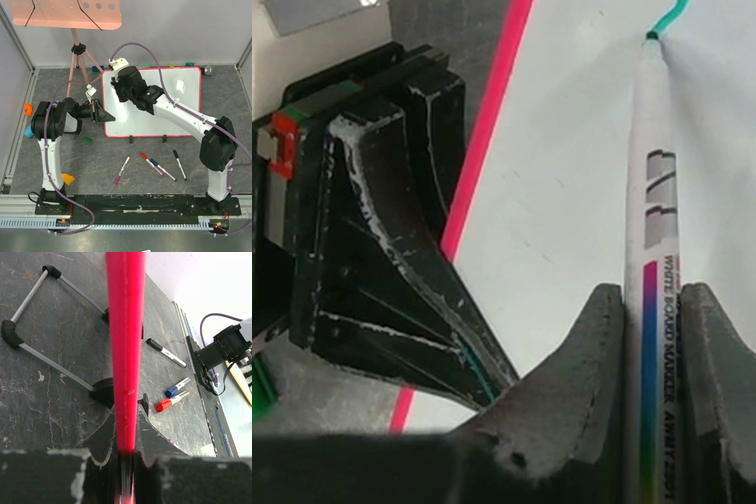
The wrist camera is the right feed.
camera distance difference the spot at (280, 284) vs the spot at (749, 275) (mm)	70
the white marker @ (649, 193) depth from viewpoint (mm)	141
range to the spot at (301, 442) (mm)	38
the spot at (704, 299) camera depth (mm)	129
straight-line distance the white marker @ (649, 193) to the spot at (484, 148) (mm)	92
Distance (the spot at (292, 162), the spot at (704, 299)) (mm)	138
